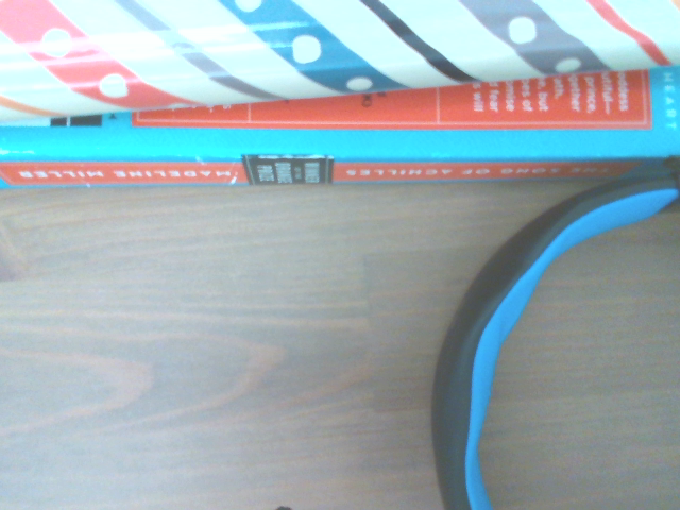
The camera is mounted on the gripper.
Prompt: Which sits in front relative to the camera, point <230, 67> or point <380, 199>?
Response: point <230, 67>

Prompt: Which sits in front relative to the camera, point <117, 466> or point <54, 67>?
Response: point <54, 67>

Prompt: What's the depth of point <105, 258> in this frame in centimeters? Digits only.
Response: 18

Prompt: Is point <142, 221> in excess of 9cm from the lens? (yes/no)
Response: Yes.

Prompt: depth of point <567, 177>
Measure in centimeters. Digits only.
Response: 18

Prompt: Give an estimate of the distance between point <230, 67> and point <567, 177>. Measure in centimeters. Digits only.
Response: 10

